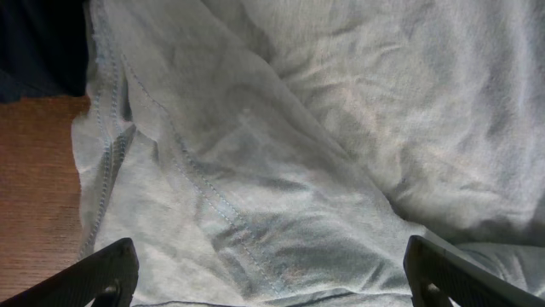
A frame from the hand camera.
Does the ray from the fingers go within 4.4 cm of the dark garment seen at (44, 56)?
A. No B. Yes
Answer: A. No
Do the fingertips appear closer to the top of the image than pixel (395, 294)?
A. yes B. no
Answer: A. yes
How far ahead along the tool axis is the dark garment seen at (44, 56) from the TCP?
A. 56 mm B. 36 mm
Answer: B. 36 mm
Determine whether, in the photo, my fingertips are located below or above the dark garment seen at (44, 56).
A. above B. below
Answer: B. below
